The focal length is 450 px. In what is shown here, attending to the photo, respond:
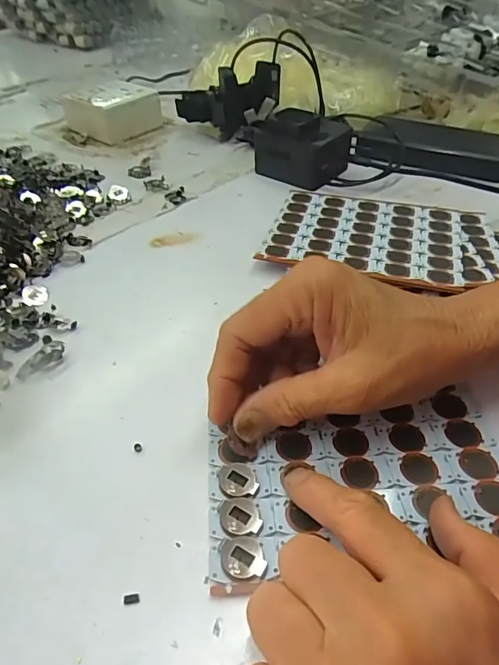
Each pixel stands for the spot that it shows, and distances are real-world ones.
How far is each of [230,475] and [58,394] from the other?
0.12m

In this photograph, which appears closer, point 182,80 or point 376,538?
point 376,538

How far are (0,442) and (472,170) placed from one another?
475mm

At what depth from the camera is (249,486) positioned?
21.6 cm

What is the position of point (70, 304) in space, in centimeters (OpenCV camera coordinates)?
(-12.8, -2.0, 32.2)

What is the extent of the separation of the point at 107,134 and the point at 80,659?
20.33 inches

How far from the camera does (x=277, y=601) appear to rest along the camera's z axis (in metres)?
0.15

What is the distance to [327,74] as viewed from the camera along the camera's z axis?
0.59 meters

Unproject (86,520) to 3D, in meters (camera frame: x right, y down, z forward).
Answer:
(-0.076, 0.088, 0.210)

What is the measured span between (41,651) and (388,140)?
19.94 inches

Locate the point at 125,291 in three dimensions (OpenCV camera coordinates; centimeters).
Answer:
(-9.2, -3.0, 33.6)

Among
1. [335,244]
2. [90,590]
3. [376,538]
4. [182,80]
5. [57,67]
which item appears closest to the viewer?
[376,538]

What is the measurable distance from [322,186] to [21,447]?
1.161ft

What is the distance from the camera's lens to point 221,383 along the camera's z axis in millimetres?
220

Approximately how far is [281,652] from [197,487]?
0.09 metres

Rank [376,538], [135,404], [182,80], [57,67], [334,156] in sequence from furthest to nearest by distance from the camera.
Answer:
[57,67]
[182,80]
[334,156]
[135,404]
[376,538]

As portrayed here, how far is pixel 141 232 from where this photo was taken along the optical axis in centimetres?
39.7

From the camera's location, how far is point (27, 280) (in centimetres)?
34.0

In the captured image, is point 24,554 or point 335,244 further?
point 335,244

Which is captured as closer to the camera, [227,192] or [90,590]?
[90,590]

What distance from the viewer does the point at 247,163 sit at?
504 millimetres

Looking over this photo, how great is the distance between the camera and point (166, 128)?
0.58 m

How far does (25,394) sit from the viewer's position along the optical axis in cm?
26.5
